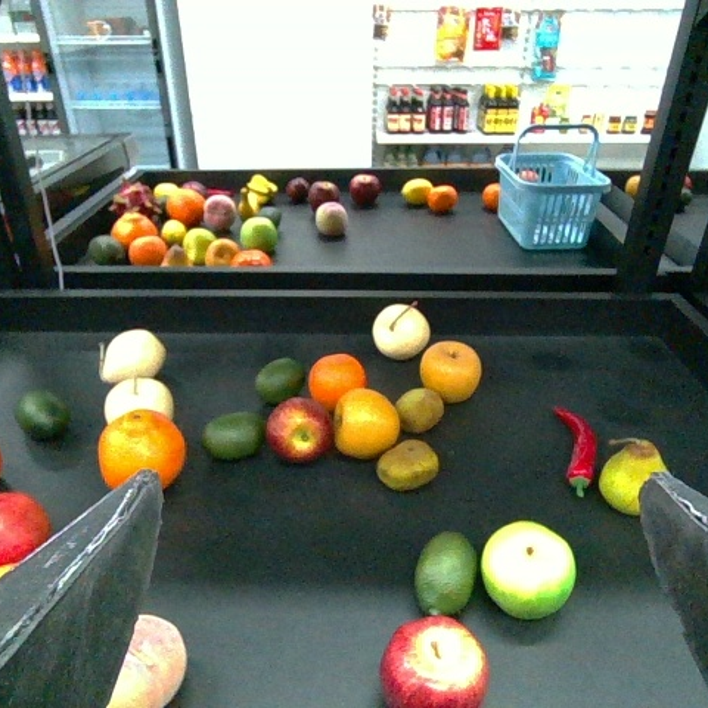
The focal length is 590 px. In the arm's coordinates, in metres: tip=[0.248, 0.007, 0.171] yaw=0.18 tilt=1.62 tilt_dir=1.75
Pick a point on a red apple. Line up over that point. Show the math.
Red apple: pixel (434, 664)
Where the gripper would land: below the picture
Error right in the picture ≈ 0.047 m
Error up in the picture ≈ 0.204 m
Picture right, in the arm's axes = (cos(yaw), sin(yaw)) = (cos(0.18), sin(0.18)) = (0.984, 0.179)
Picture up, in the arm's axes = (-sin(yaw), cos(yaw)) = (-0.179, 0.984)
Move = error right × picture right + error up × picture up = 0.047 × (0.984, 0.179) + 0.204 × (-0.179, 0.984) = (0.010, 0.209) m
New position = tip + move = (0.248, 0.007) + (0.010, 0.209) = (0.258, 0.216) m
Distance to move = √(0.010² + 0.209²) = 0.209 m
Lined up before moving (within 0.02 m)? 0.209 ≥ 0.02, so no
